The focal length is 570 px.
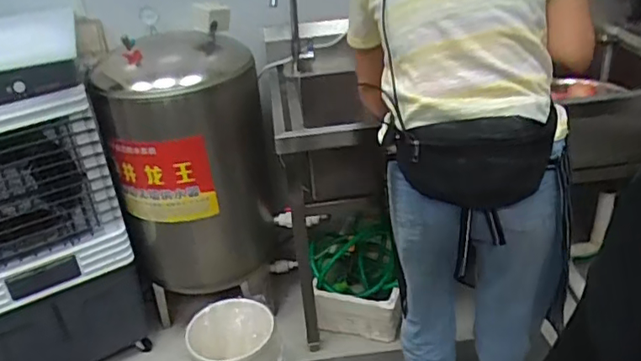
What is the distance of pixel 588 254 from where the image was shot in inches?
76.66

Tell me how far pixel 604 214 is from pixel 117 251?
151.3 cm

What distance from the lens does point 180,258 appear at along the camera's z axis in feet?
5.591

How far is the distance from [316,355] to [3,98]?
110.9 centimetres

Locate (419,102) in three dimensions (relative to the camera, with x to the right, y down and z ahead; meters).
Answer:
(0.169, -0.134, 0.973)

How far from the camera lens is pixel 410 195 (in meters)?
1.035

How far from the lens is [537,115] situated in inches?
36.78

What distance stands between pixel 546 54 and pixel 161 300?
4.474ft

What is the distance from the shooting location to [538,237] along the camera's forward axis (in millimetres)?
1053

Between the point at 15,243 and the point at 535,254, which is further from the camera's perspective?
the point at 15,243

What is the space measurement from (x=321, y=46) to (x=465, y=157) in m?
0.840

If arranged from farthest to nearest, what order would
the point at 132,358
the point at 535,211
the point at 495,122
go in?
the point at 132,358 → the point at 535,211 → the point at 495,122

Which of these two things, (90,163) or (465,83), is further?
(90,163)

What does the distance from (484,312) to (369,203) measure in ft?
1.289

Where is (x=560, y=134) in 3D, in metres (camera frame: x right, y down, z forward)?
(0.405, -0.078, 0.957)

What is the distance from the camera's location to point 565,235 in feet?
3.536

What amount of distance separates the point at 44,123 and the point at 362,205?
0.813 metres

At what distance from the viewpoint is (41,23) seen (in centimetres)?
131.4

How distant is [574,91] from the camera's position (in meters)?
1.616

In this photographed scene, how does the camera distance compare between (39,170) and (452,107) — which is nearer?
(452,107)

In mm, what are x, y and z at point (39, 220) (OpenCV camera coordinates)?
(-732, 103, 1480)

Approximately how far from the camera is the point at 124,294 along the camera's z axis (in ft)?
5.512

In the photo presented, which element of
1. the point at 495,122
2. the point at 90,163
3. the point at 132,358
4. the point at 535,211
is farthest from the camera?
the point at 132,358
